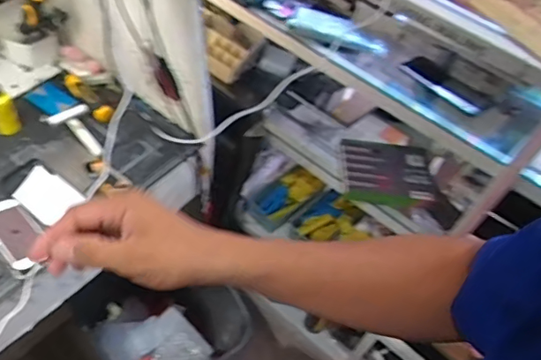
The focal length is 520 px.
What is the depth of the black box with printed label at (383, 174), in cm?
113.6
